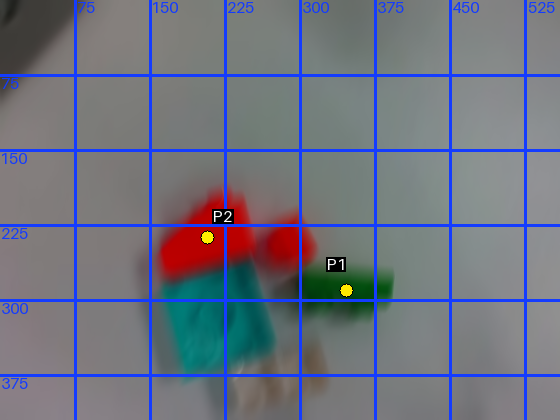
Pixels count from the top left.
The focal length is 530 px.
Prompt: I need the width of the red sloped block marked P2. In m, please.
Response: 0.020 metres

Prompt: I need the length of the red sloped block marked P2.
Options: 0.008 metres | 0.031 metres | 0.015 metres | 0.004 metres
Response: 0.031 metres

